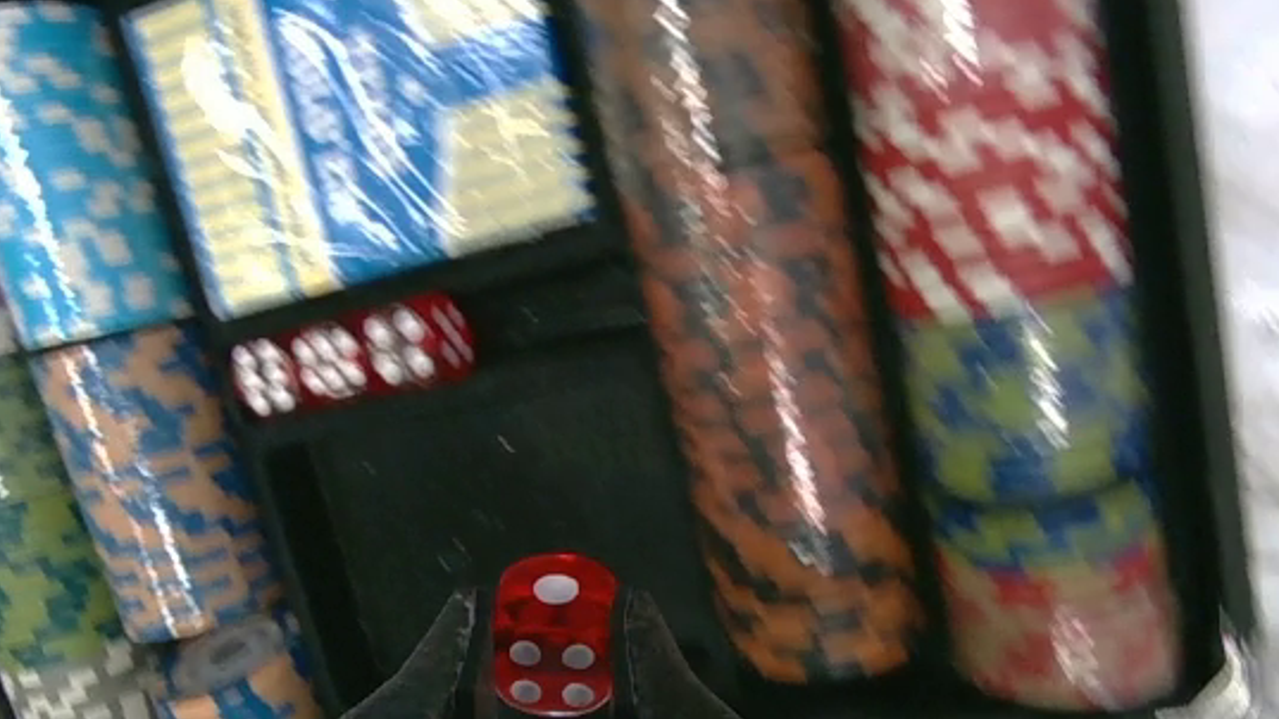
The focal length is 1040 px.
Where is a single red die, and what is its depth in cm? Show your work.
Position in the image: (556, 646)
Edges: (550, 716), (557, 554)
Size in pixels = √((557 − 550)² + (716 − 554)²) = 162 px
Physical size ≈ 2.2 cm
Distance from the camera = focal length × physical size / size in pixels = 1040 × 2.2 / 162 = 14.1 cm
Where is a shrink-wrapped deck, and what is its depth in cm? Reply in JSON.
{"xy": [351, 115], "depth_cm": 20.9}
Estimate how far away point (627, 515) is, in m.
0.238
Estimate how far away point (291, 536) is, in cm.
24.7
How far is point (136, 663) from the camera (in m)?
0.256
